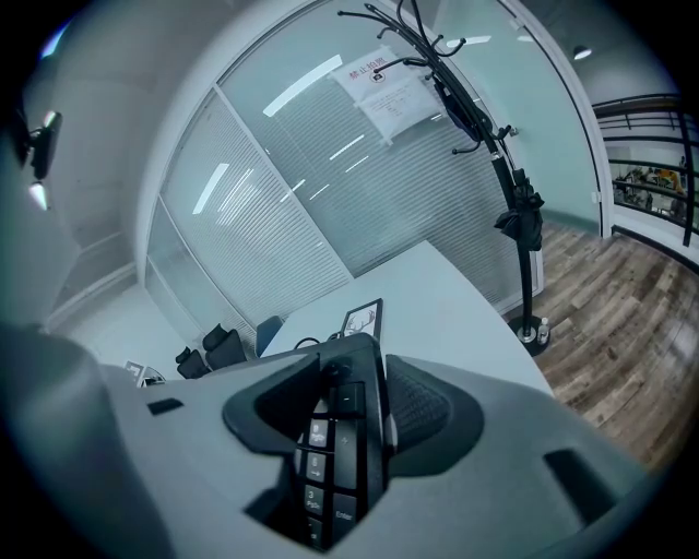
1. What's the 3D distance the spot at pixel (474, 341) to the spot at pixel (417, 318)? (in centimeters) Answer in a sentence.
It comes to 15.6 cm.
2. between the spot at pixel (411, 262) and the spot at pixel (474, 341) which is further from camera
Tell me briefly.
the spot at pixel (411, 262)
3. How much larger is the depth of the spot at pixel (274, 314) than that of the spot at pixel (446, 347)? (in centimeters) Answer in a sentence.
It's 93.2 cm farther away.
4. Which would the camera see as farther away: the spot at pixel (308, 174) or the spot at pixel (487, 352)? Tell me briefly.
The spot at pixel (308, 174), by depth.
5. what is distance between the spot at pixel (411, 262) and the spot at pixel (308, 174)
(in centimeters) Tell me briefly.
Approximately 66.3 cm.
